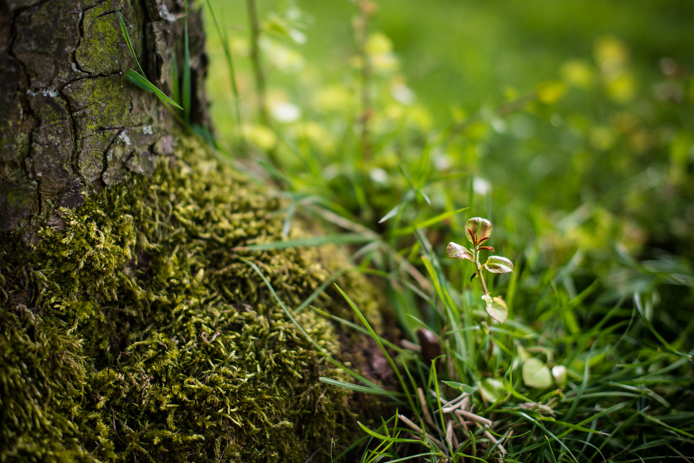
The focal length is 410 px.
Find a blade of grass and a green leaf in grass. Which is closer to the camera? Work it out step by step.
Blade of grass: pixel (302, 329), depth ≈ 19.8 cm
Green leaf in grass: pixel (386, 437), depth ≈ 17.7 cm
Compare the depths: 17.7 < 19.8
Closer to the camera: green leaf in grass
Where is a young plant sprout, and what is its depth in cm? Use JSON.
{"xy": [492, 263], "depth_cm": 18.4}
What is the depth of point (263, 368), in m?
0.192
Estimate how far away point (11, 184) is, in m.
0.164
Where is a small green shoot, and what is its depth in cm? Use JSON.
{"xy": [139, 76], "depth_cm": 18.2}
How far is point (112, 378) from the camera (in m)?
0.172
